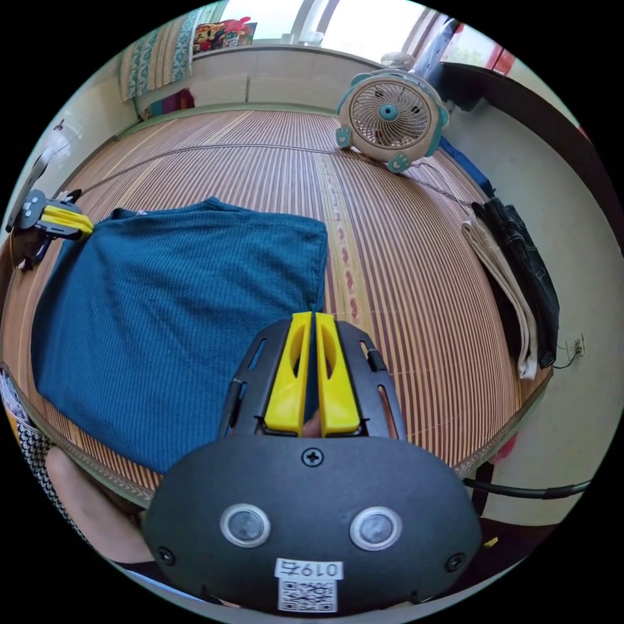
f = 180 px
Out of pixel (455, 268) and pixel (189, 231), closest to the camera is pixel (189, 231).
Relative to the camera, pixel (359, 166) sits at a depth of 0.49 metres.
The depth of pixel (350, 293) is 0.29 metres.
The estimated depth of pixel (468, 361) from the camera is 0.28 metres.
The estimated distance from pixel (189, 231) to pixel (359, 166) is 0.56 metres.
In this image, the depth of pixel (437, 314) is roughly 0.31 metres.
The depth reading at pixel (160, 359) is 0.19 metres.
